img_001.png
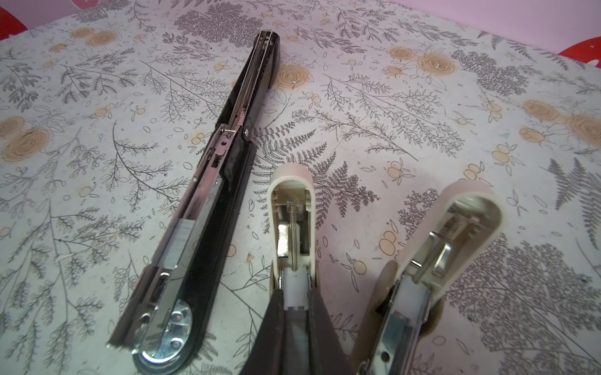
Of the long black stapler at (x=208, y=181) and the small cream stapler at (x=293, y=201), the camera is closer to the small cream stapler.
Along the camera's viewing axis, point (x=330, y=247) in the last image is 0.146m out.
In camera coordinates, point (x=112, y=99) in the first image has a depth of 0.230m.
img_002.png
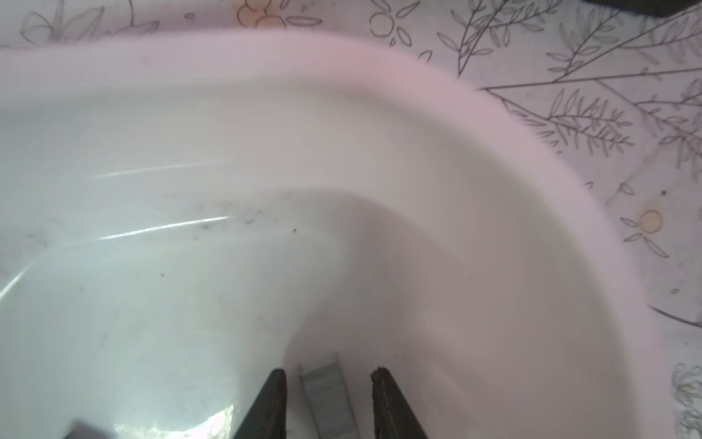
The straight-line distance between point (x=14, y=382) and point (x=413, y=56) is 0.158m.
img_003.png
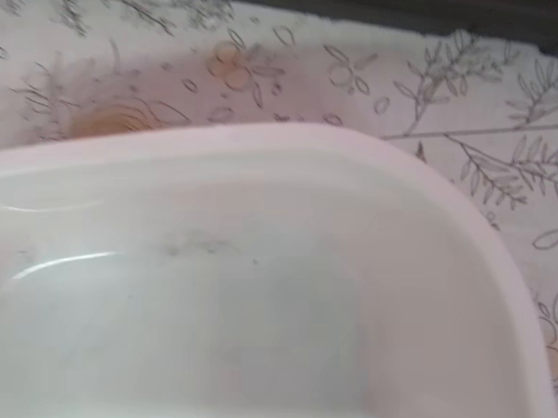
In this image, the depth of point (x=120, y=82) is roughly 0.167m.
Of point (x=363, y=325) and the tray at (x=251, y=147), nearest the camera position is the tray at (x=251, y=147).
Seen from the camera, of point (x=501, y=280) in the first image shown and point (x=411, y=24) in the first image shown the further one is point (x=411, y=24) in the first image shown.
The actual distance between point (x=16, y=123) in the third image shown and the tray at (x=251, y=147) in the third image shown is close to 0.105m.
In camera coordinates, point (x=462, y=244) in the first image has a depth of 0.094m.
